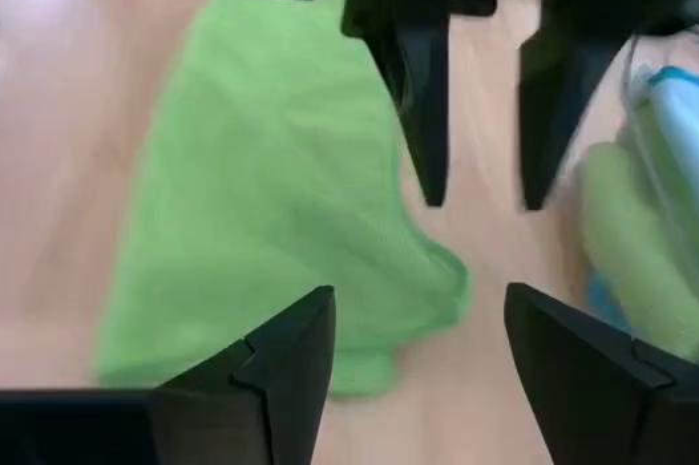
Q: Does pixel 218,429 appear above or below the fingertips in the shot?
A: Below
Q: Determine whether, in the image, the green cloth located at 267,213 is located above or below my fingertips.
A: Above
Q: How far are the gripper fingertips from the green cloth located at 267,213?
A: About 0.146 meters
